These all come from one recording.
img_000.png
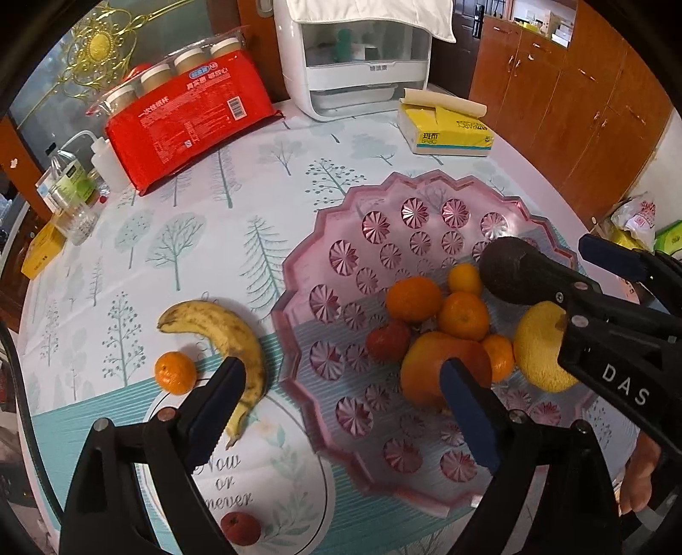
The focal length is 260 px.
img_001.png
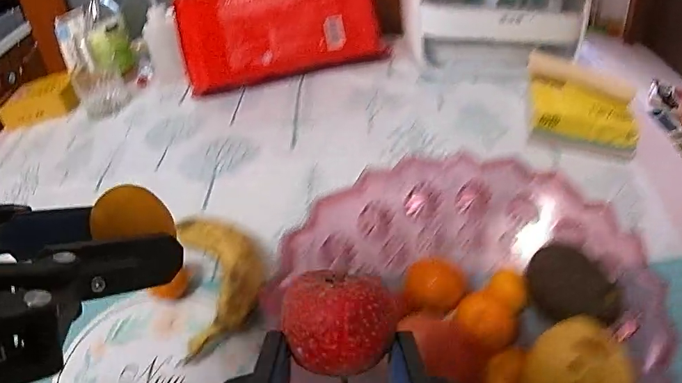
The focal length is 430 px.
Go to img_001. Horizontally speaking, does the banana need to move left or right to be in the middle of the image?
Right.

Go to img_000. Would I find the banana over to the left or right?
Left.

